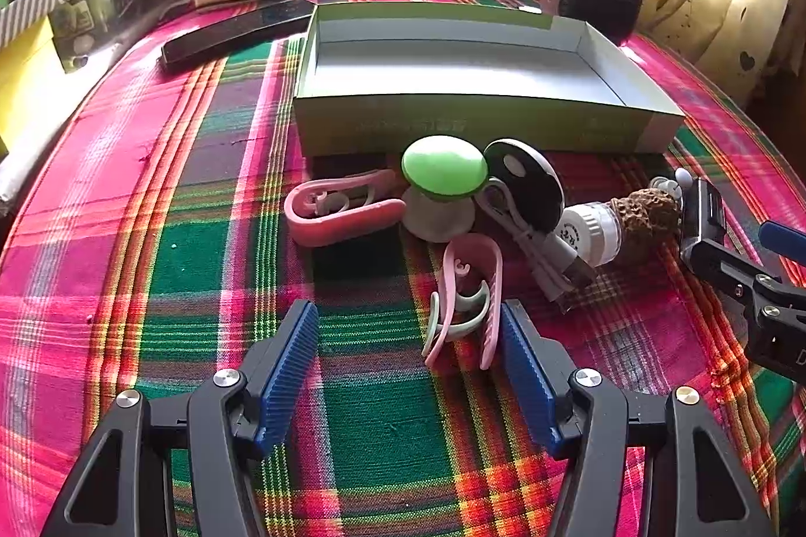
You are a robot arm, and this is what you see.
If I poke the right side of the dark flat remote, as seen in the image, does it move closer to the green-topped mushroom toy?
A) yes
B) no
B

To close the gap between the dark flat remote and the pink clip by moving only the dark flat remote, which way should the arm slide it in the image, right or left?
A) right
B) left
A

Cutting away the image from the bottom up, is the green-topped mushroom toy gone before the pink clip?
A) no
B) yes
A

